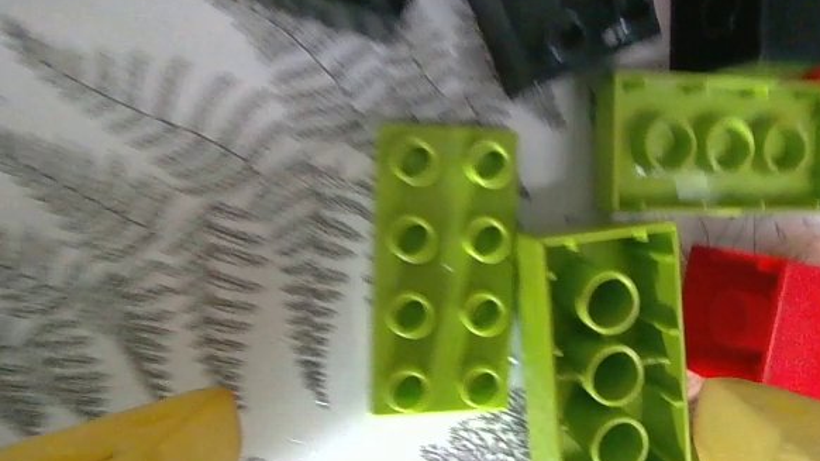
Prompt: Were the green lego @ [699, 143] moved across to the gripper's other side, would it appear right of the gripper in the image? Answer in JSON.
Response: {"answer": "no"}

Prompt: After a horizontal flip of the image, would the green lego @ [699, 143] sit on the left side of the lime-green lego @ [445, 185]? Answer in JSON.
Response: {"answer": "yes"}

